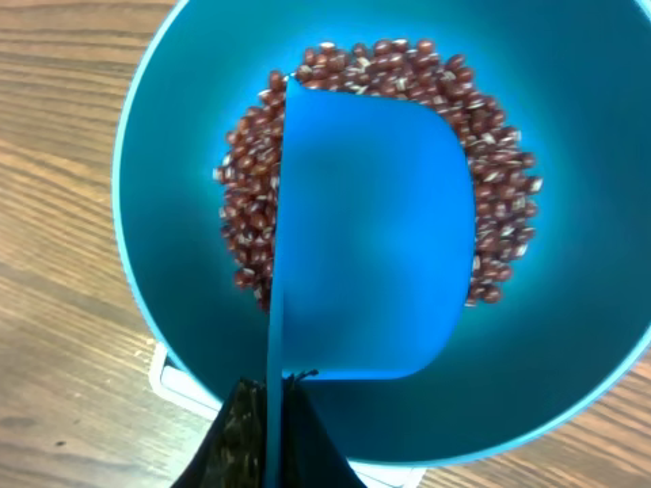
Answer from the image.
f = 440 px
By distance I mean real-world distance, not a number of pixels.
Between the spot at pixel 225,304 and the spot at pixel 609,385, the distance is 12.4 cm.
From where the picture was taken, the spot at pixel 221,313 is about 16.6 cm away.
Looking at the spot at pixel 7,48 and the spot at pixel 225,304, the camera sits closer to the spot at pixel 225,304.
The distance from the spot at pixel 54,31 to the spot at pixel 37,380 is 20.8 cm.
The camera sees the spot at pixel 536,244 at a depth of 17.6 cm.
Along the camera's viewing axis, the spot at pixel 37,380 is 25.5 cm out.
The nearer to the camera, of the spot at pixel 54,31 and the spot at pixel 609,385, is the spot at pixel 609,385.
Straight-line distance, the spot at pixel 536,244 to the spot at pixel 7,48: 29.4 cm.
